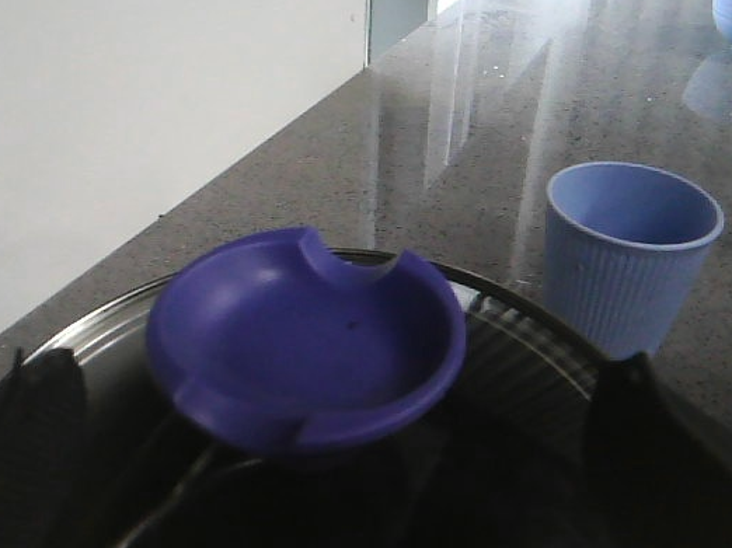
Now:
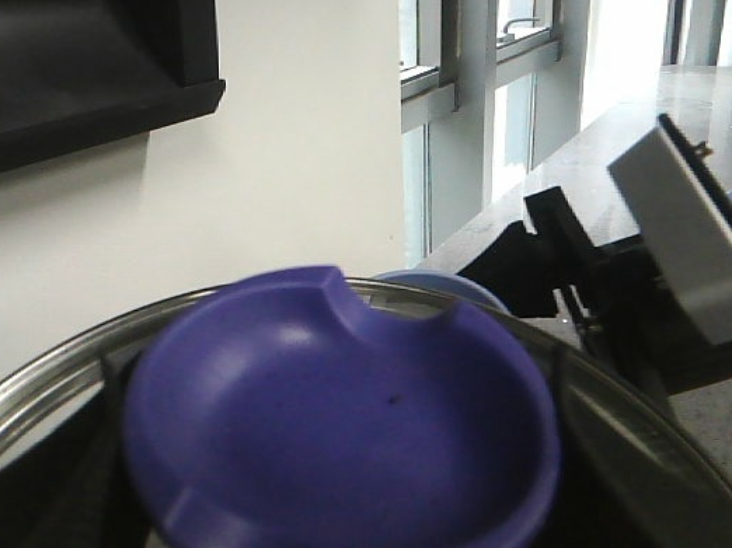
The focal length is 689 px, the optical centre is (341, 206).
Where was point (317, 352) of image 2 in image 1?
moved
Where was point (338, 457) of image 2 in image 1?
moved
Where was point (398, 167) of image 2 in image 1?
out of view
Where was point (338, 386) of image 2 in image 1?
moved
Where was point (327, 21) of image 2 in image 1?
out of view
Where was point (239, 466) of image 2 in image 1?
on the gripper
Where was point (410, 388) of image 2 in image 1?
moved
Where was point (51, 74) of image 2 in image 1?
out of view
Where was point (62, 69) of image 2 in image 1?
out of view
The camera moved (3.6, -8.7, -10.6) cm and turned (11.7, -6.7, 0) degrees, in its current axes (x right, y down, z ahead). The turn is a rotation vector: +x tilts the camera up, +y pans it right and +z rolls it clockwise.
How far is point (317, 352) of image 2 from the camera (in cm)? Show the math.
Same point in image 1: it moved, so can't triangulate
Depth by eye ≈ 9.8 cm
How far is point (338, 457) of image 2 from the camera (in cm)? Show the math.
Same point in image 1: it moved, so can't triangulate
Depth by eye ≈ 8.5 cm
